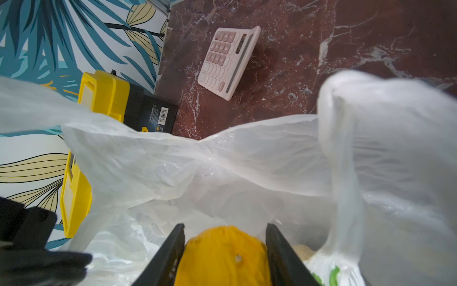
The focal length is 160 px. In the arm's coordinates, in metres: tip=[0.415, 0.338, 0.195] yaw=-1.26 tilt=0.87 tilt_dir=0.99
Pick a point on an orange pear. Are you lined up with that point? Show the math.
Orange pear: pixel (223, 257)
Where the gripper would land if lowered straight down: (225, 232)
Gap right in the image ≈ 0.008 m
Gap up in the image ≈ -0.006 m
Image right, in the arm's axes = (cos(yaw), sin(yaw)) = (cos(-1.26), sin(-1.26)) = (0.306, -0.952)
Image up, in the arm's axes = (-sin(yaw), cos(yaw)) = (0.952, 0.306)
Move = gap right · image right + gap up · image up = 0.008 · (0.306, -0.952) + (-0.006) · (0.952, 0.306) = (-0.003, -0.009) m
Target = tip + move = (0.415, 0.338) + (-0.003, -0.009) = (0.412, 0.329) m
Length of the move = √((-0.003)² + (-0.009)²) = 0.009 m
Lined up (within 0.02 m)? 0.009 < 0.02, so yes
